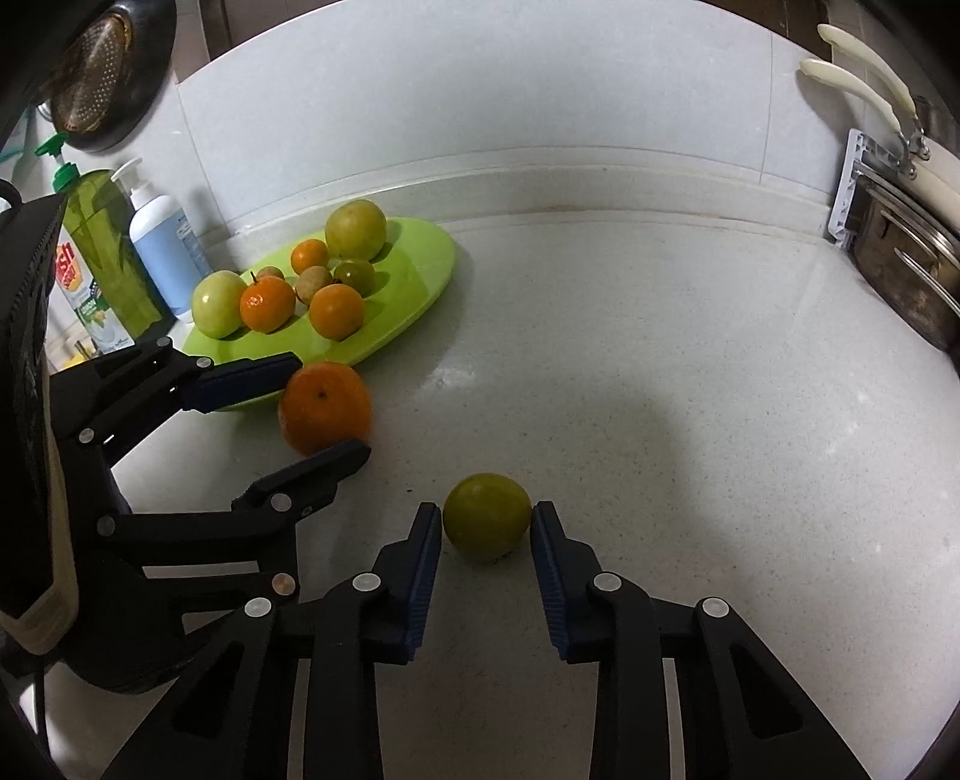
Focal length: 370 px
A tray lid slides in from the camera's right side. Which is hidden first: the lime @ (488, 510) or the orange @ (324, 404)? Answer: the lime
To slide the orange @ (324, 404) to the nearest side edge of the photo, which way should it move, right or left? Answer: left
